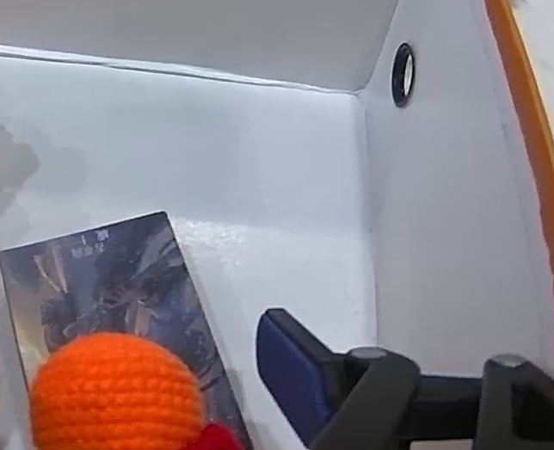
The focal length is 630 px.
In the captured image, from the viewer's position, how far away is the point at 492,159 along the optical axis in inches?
5.99

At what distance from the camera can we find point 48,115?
24.2cm

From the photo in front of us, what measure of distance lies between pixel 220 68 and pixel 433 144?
0.352 ft

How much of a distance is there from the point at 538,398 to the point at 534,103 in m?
0.067

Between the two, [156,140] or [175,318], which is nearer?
[175,318]

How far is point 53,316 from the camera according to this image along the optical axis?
178 mm

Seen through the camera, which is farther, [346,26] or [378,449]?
[346,26]

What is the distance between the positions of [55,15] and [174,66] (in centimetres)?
5.4

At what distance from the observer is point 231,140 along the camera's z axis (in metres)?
0.253

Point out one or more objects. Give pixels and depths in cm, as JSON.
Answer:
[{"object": "dark book", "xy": [105, 284], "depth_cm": 18.7}]

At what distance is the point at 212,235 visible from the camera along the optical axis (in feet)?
0.755

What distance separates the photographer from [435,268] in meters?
0.183

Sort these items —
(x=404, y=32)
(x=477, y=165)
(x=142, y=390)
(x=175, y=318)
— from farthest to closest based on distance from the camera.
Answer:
(x=404, y=32)
(x=175, y=318)
(x=477, y=165)
(x=142, y=390)

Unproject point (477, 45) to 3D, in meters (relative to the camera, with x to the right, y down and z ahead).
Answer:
(0.056, -0.046, 0.163)

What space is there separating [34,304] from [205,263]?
65mm

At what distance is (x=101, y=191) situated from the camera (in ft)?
0.757

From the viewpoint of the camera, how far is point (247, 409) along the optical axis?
201mm

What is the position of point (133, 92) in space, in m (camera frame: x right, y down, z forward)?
(-0.058, -0.054, 0.256)
